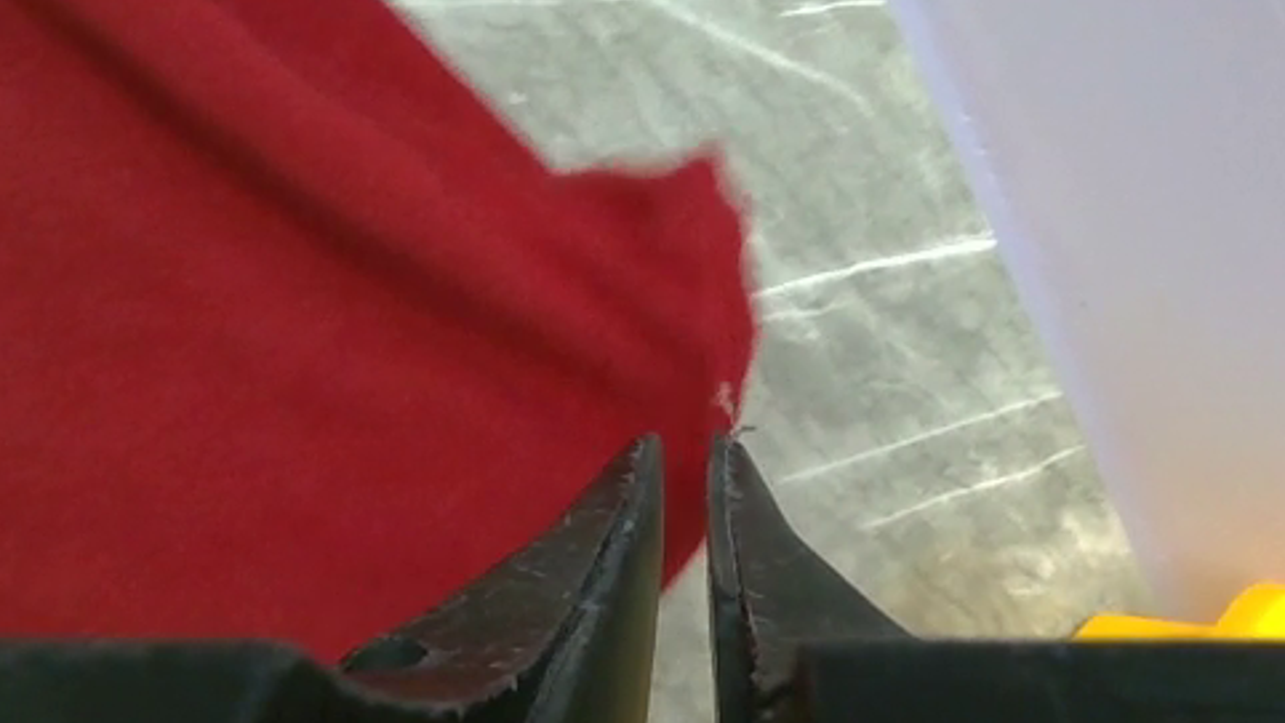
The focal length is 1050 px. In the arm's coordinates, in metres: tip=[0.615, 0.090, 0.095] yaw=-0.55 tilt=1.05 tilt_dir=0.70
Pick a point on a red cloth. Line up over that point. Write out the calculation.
Red cloth: at (238, 340)
Spot straight below the gripper: (528, 453)
Gap right in the picture ≈ -0.053 m
Gap up in the picture ≈ 0.021 m
Picture right, in the arm's axes = (cos(yaw), sin(yaw)) = (cos(-0.55), sin(-0.55)) = (0.853, -0.523)
Picture up, in the arm's axes = (-sin(yaw), cos(yaw)) = (0.523, 0.853)
Move = gap right × picture right + gap up × picture up = -0.053 × (0.853, -0.523) + 0.021 × (0.523, 0.853) = (-0.034, 0.046) m
New position = tip + move = (0.615, 0.090) + (-0.034, 0.046) = (0.581, 0.136) m
Length of the move = √((-0.034)² + 0.046²) = 0.057 m
Lined up before moving (within 0.02 m)? 0.057 ≥ 0.02, so no
